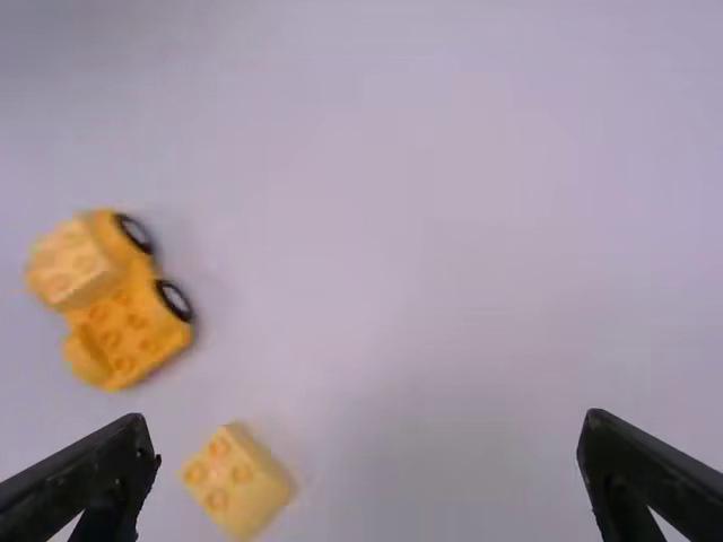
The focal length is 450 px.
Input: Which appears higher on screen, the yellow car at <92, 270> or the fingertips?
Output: the yellow car at <92, 270>
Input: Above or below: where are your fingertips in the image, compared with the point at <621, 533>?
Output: above
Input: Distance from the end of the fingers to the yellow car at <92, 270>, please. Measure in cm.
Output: 18.5 centimetres
